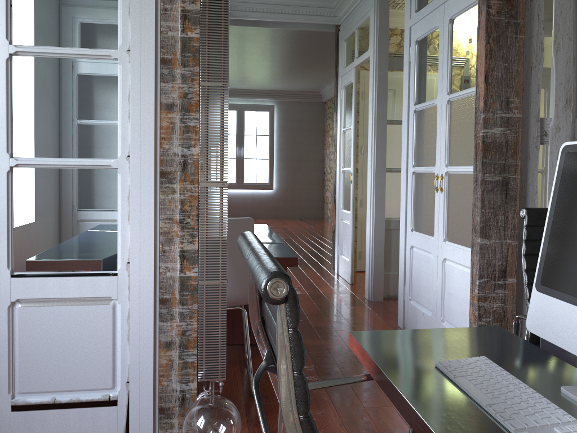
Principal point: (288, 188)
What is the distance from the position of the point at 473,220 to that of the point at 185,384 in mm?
1390

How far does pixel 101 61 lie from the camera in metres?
1.97

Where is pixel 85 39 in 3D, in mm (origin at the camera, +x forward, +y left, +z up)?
(1959, 798, 586)

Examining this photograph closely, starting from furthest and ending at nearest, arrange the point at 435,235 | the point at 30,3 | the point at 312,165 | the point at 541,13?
the point at 312,165 → the point at 435,235 → the point at 541,13 → the point at 30,3

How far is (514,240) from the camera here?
2.13 m

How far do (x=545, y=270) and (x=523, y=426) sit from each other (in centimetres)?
38

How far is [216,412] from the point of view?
1.81 m

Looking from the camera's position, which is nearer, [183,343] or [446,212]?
[183,343]

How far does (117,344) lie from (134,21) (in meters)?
1.29

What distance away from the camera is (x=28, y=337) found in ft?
6.45

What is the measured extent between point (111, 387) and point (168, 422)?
0.89 ft

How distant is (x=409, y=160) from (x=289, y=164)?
27.4 ft

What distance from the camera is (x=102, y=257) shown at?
2000 mm

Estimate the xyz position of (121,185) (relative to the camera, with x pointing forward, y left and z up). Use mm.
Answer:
(1986, 665, 11)

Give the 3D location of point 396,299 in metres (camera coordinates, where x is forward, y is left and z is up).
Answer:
(4.51, -0.98, -1.00)

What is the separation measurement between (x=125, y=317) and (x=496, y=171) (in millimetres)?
1643

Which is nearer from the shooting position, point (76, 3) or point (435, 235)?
point (76, 3)

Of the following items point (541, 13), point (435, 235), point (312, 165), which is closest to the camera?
point (541, 13)

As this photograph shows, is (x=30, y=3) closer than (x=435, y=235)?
Yes

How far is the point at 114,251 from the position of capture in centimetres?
201

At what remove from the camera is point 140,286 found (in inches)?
78.8

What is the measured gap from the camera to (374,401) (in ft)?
8.20

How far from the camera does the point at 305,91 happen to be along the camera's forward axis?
1169cm
